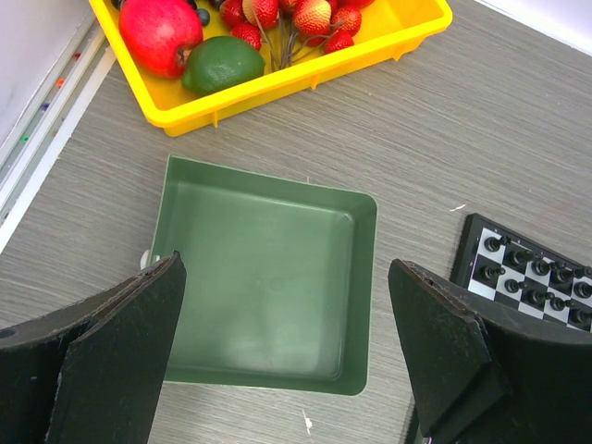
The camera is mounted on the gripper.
straight-line distance the green tray at (365, 277) to the surface at (106, 106) ... 32 cm
farther item, the surface at (487, 425) vs the green tray at (365, 277) ... the green tray at (365, 277)
Euclidean distance the surface at (537, 48) to the surface at (110, 149) ... 59 cm
camera depth of the surface at (18, 276) ... 32 cm
